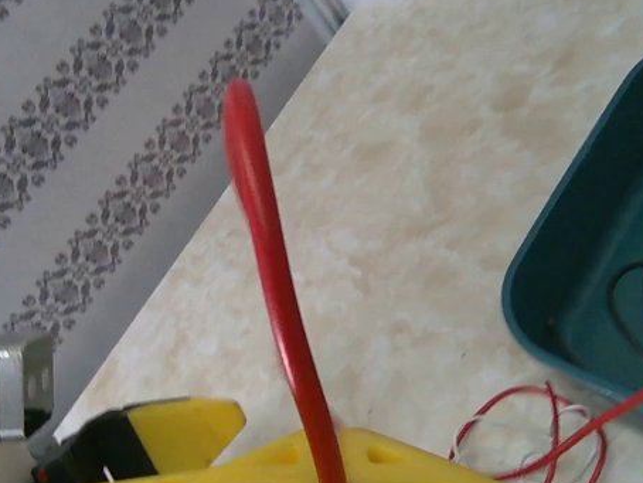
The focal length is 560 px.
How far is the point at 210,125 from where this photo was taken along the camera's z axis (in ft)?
2.508

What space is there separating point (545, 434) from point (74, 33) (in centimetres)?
62.7

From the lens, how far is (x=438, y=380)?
1.272 feet

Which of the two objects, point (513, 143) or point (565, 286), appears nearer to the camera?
point (565, 286)

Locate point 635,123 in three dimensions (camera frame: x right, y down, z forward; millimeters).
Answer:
(206, -77, 363)

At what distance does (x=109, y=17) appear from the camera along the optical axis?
0.659m

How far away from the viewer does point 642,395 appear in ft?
0.813

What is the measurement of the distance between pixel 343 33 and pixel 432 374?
0.565 metres

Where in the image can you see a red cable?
(274, 285)

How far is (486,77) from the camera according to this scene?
0.549 meters

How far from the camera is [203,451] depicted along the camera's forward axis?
0.309 m

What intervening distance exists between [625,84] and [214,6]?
556 millimetres

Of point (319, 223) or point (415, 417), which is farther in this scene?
point (319, 223)

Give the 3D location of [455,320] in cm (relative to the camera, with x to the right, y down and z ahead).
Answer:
(9.8, 5.8, 40.8)

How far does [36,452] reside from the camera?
27.0 centimetres

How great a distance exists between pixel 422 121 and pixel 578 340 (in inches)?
11.75

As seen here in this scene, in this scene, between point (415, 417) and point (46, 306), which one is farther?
point (46, 306)

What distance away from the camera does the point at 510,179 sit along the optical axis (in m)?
0.456
